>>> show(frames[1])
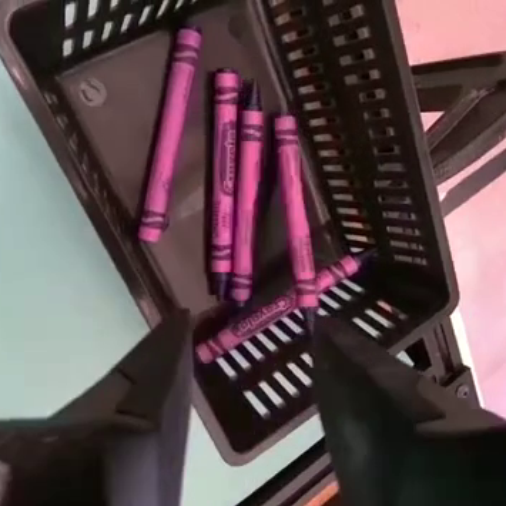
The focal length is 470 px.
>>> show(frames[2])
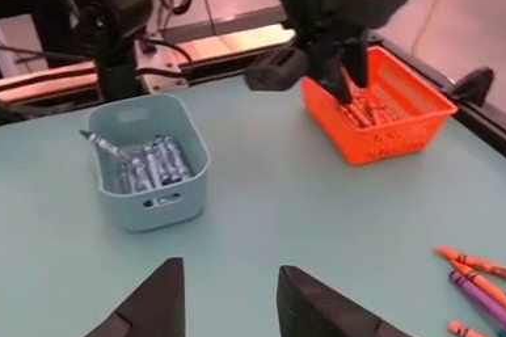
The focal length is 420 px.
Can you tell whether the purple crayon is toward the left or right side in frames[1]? Left
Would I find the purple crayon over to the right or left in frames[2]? Right
